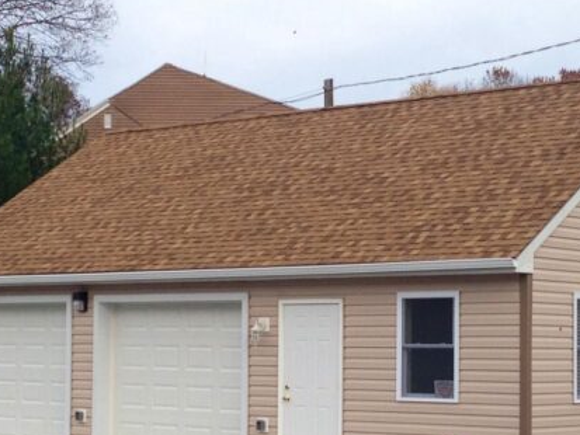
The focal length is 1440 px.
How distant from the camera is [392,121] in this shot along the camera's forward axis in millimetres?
20165

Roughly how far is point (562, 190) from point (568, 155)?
93cm

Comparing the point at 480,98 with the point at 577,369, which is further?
the point at 480,98

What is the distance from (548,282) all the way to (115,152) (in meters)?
9.92

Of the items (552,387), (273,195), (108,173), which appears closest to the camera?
(552,387)

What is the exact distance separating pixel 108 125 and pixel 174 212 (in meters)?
23.6

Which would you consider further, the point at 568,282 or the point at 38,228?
the point at 38,228

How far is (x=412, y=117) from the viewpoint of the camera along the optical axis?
2006 cm

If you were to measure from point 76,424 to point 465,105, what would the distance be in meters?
6.80

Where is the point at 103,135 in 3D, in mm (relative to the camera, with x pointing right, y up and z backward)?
(-3173, 1394, -24723)

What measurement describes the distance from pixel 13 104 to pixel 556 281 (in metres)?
13.7

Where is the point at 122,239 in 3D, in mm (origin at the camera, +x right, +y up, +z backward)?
(-2270, -297, -19716)

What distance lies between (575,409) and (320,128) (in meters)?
6.81

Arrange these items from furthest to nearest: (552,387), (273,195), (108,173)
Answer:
(108,173)
(273,195)
(552,387)

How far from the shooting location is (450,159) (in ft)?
59.4

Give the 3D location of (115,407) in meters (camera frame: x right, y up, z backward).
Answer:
(-2.32, -2.54, -19.29)

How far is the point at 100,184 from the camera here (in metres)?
22.3

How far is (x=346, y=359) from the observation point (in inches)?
655

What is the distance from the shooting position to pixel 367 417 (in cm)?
1642

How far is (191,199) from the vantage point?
20216 millimetres

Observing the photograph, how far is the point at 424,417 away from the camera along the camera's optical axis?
15932mm

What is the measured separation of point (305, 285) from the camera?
56.0 ft

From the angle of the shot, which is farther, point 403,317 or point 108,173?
point 108,173
